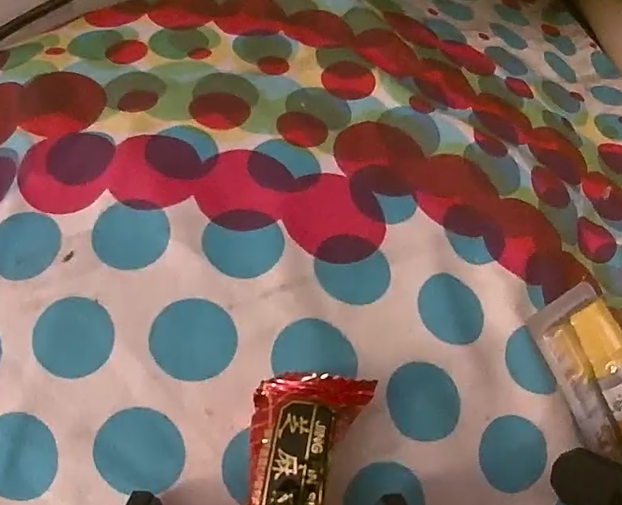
Is point (562, 413) further back in the scene than point (582, 228)? no
What depth would a depth sensor at the camera report for point (615, 302)? Answer in cm. No need to be exact. 17
Identify the one closer to the camera: point (505, 494) or point (98, 55). point (505, 494)
